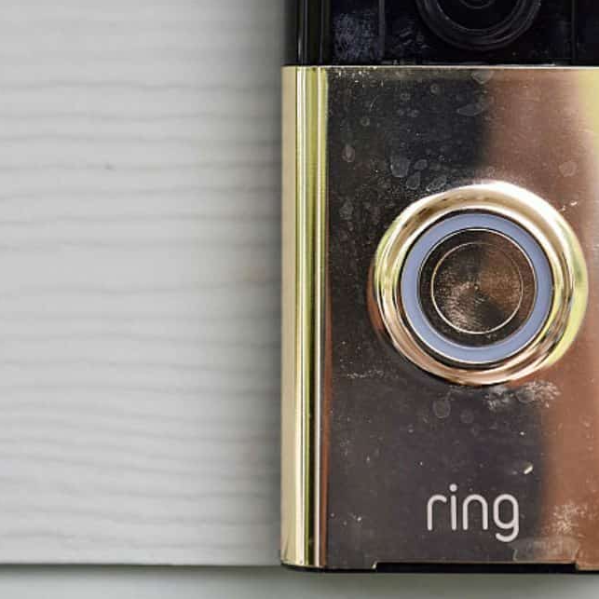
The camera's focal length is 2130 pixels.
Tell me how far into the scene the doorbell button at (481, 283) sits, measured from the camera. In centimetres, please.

34.1 cm

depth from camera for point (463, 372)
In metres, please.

0.341 m

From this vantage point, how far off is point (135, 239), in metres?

0.356 m

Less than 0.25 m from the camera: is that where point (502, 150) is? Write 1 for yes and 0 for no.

0

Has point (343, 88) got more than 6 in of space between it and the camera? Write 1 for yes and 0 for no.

1

